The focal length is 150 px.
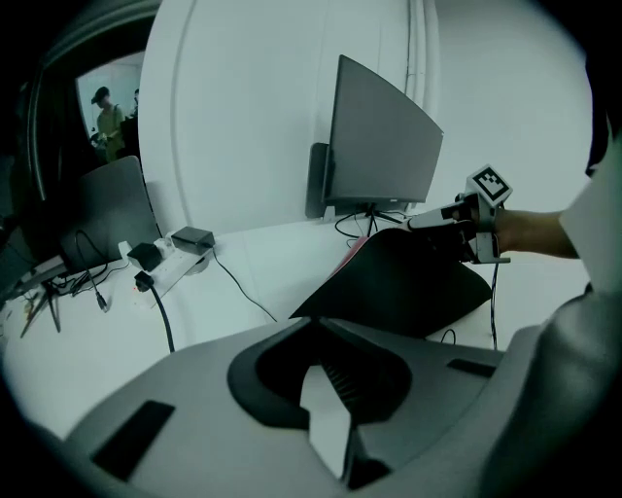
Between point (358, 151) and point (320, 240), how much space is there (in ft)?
0.864

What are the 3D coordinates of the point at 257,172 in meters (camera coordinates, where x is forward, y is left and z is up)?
(0.420, 0.177, 0.233)

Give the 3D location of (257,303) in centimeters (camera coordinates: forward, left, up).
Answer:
(22.6, 9.3, -9.6)

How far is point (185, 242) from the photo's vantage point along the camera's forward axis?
0.797 feet

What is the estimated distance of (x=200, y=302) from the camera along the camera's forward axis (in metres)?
0.211

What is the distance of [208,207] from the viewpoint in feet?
1.300

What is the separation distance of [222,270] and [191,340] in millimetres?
153

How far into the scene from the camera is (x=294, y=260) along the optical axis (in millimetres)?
336

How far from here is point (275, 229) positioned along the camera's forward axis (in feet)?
1.490

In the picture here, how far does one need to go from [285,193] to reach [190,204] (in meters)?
0.311

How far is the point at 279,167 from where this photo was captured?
442 mm

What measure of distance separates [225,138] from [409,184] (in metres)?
0.657

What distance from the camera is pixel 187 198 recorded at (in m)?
0.349

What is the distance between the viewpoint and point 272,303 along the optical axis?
23.3cm

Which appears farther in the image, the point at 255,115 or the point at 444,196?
the point at 444,196

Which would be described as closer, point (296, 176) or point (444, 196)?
point (296, 176)

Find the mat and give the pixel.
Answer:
(409, 276)
